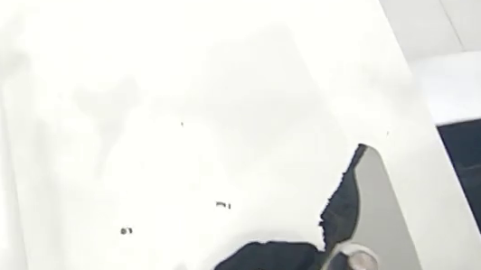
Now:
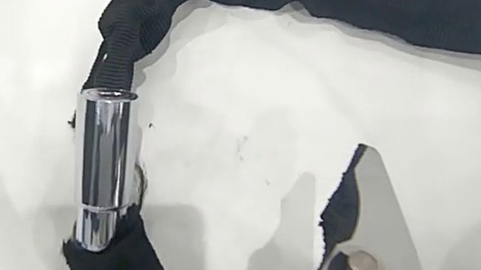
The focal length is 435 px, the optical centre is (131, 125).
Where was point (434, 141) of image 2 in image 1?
out of view
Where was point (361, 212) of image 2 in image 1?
on the gripper
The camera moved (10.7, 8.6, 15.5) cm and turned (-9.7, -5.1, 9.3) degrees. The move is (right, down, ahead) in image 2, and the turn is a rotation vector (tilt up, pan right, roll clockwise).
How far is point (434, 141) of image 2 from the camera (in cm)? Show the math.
Same point in image 1: out of view, so can't triangulate
Estimated depth: about 15.4 cm
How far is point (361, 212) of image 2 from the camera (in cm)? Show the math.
Same point in image 1: it moves with the camera, so can't triangulate
Estimated depth: about 9.7 cm
